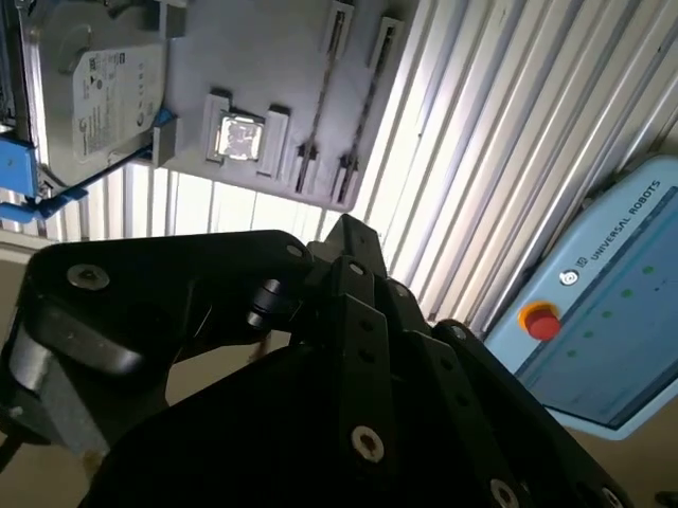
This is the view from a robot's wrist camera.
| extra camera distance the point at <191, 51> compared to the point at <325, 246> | 6.9 in |
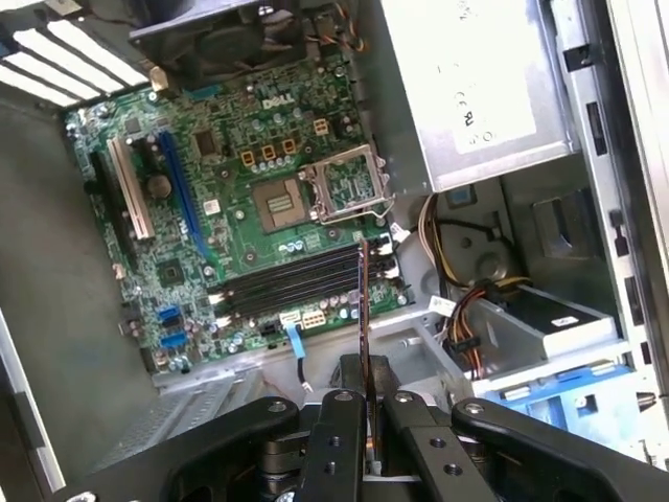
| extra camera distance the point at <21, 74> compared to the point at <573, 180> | 1.8 in |
